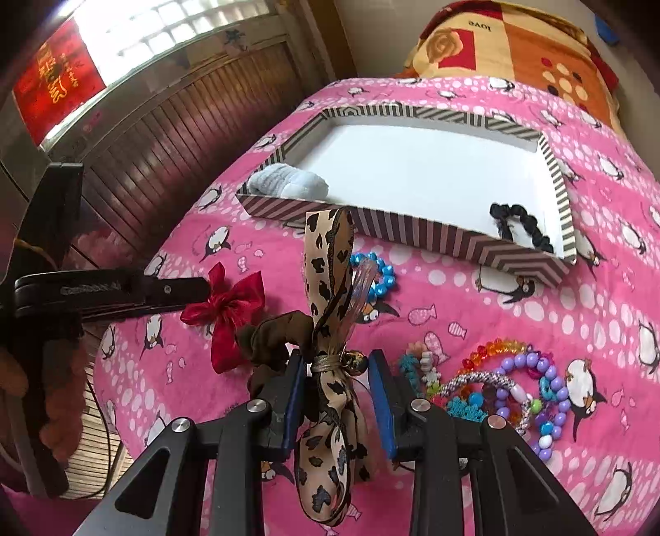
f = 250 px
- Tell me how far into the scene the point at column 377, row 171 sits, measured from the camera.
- That's 10.3 in.
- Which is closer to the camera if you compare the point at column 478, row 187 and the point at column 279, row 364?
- The point at column 279, row 364, I think.
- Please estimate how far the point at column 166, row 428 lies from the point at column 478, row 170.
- My estimate is 12.9 in.
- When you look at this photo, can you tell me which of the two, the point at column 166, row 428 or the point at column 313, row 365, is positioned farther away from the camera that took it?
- The point at column 313, row 365 is the more distant one.
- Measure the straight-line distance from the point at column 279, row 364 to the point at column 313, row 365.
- My estimate is 1.0 in.
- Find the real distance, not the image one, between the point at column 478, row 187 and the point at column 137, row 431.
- 17.2 in
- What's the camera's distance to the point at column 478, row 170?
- 8.9 in from the camera.
